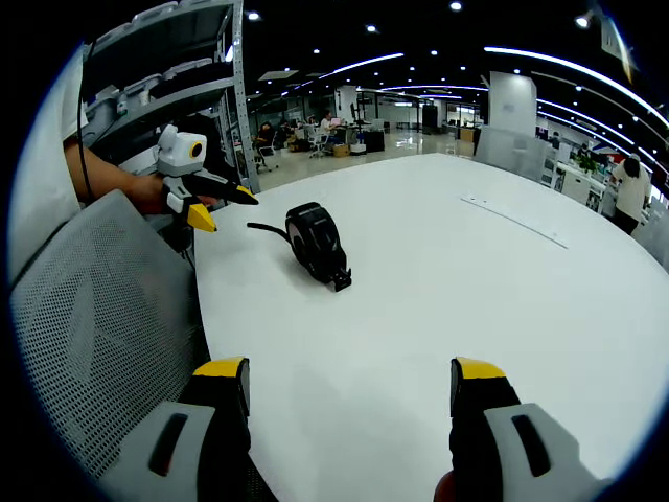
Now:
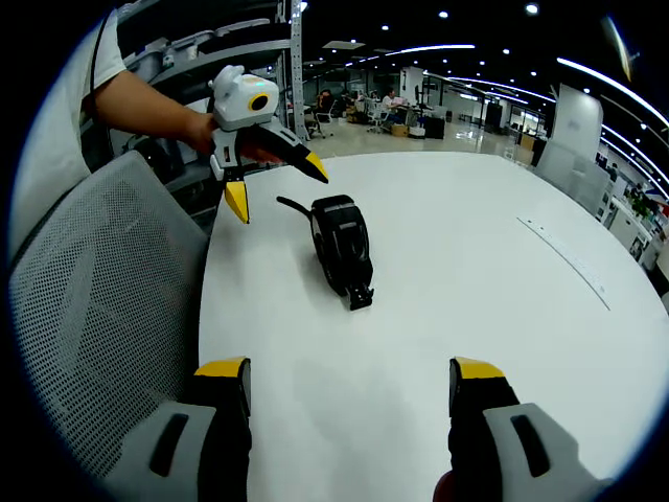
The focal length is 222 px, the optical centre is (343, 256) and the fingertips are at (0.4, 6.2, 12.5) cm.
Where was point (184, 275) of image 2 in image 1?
[178, 301]
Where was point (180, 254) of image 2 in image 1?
[171, 281]
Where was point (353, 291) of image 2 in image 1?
[334, 275]
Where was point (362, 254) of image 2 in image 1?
[334, 245]
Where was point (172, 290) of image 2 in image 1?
[171, 313]
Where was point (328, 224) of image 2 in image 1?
[304, 224]
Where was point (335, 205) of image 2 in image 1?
[306, 210]
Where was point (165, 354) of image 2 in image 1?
[174, 372]
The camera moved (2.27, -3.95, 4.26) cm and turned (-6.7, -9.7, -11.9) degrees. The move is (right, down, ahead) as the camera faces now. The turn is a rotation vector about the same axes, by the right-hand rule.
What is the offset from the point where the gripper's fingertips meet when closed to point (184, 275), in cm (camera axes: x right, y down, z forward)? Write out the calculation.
Match in image 1: (178, 301)
Lens distortion: too large to triangulate
Estimated depth ≈ 24.3 cm
Right of the camera ≈ -21.4 cm
Down from the camera ≈ 2.5 cm
From the fingertips = (right, down, depth) - fingertips = (-21.4, 2.5, 24.3) - (0.4, 6.2, 12.5) = (-21.8, -3.7, 11.8) cm
Between the fingers? no
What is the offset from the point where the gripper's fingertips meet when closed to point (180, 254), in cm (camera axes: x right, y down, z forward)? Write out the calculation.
Match in image 1: (171, 281)
Lens distortion: too large to triangulate
Estimated depth ≈ 24.8 cm
Right of the camera ≈ -22.7 cm
Down from the camera ≈ -0.3 cm
From the fingertips = (right, down, depth) - fingertips = (-22.7, -0.3, 24.8) - (0.4, 6.2, 12.5) = (-23.1, -6.5, 12.3) cm
Between the fingers? no
